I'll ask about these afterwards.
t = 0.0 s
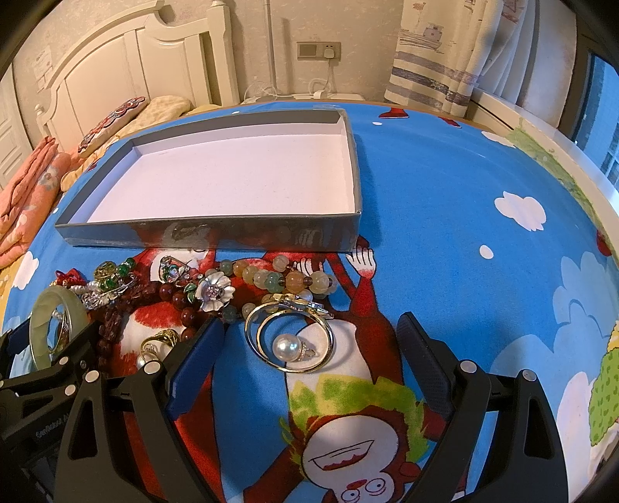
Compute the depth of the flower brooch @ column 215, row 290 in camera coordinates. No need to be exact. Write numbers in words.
Four inches.
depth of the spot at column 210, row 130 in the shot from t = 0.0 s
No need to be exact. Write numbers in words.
Nine inches.
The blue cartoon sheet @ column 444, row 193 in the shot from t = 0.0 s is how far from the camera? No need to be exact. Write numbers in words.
Seven inches.
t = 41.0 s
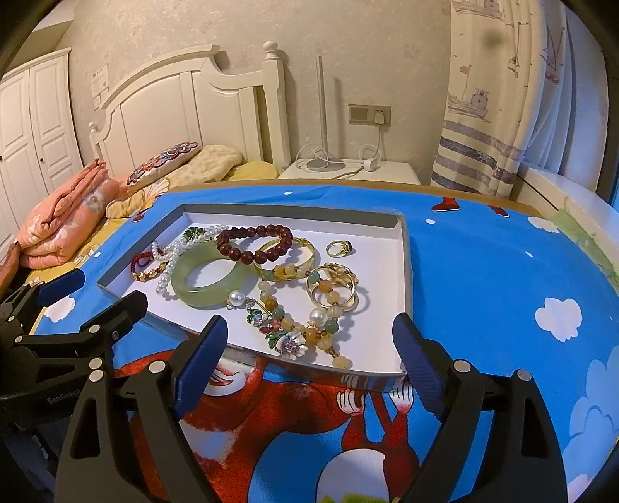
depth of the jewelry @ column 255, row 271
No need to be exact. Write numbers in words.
Eight inches.
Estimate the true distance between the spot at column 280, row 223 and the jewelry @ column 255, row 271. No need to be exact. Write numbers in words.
Three inches.
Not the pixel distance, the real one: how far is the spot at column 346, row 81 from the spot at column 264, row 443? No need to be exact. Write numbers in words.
Forty-two inches.
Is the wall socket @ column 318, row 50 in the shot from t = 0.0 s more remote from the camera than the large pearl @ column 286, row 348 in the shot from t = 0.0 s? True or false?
True.
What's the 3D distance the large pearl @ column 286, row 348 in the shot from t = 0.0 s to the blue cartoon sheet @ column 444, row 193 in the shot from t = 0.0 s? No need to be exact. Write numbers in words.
Seven inches.
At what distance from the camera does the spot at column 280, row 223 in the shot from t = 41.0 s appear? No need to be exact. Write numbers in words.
Eleven inches.
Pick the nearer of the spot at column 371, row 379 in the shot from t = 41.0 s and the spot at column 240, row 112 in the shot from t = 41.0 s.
The spot at column 371, row 379 in the shot from t = 41.0 s.
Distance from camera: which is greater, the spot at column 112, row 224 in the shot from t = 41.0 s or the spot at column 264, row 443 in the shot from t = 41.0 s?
The spot at column 112, row 224 in the shot from t = 41.0 s.
